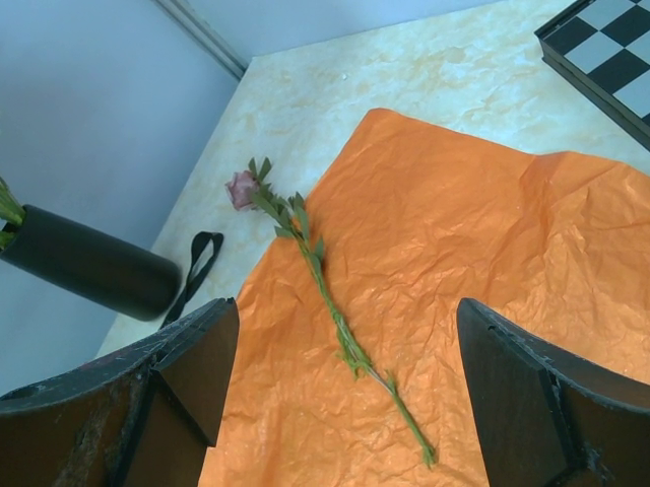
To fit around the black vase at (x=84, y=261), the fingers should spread 85 mm.
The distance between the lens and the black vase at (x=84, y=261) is 553 mm.
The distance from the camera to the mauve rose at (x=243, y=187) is 615 mm.
